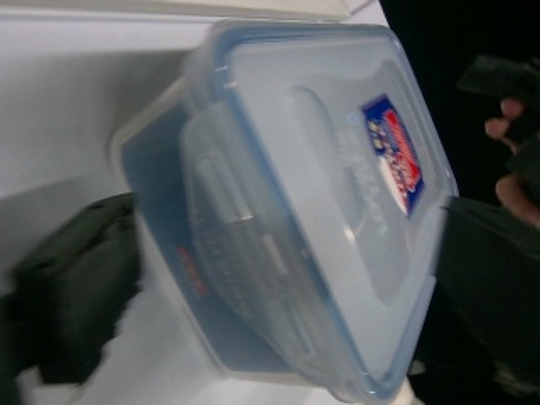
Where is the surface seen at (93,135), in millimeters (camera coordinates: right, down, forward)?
(-66, -25, 134)

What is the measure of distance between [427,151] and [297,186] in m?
0.142

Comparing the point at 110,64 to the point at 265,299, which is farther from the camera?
the point at 110,64

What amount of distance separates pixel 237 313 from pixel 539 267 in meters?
0.086

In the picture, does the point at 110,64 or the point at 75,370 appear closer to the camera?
the point at 75,370

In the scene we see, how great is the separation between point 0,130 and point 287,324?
107mm

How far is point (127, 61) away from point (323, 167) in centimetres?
9.9

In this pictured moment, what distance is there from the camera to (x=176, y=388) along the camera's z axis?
133 millimetres

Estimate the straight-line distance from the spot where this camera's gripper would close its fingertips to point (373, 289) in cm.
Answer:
3.9

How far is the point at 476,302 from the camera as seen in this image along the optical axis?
0.084 metres

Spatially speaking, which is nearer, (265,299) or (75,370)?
(75,370)

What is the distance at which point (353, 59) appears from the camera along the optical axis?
16.9 cm

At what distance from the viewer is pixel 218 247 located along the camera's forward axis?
11.3cm

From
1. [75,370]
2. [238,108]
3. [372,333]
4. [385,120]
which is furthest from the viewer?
[385,120]

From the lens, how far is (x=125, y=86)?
15.1 centimetres

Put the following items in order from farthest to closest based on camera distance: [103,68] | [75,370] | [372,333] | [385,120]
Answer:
[385,120] > [103,68] > [372,333] > [75,370]

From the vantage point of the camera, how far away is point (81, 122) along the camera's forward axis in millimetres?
132

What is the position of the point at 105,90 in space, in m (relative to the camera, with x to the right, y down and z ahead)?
(-0.066, -0.045, 0.143)

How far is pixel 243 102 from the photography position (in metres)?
0.098

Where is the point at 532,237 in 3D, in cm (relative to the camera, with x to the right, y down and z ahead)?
(5.4, 0.7, 7.8)

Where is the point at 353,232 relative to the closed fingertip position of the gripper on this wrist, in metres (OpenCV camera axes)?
(0.023, 0.002, 0.010)

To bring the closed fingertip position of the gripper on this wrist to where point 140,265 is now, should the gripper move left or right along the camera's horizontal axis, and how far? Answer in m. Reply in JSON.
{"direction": "left", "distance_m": 0.038}

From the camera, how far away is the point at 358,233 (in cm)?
12.6

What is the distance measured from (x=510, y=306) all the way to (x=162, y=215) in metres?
0.102

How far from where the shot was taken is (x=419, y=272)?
0.158 meters

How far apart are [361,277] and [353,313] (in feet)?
0.045

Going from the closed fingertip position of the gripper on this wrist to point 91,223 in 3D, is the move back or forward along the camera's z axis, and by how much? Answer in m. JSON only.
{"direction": "back", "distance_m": 0.037}
